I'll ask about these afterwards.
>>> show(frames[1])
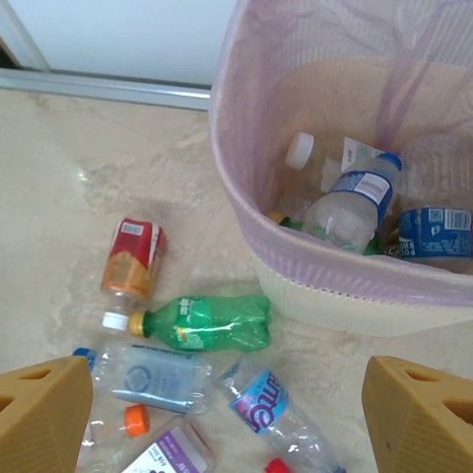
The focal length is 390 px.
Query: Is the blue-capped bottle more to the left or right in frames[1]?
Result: Right.
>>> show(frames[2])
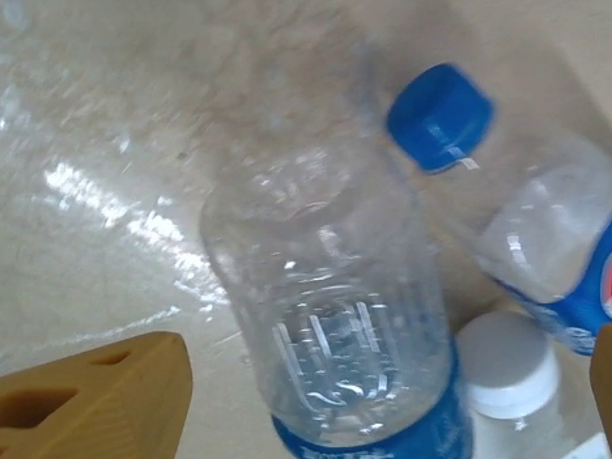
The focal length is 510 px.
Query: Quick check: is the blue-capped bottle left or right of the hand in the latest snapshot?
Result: Right.
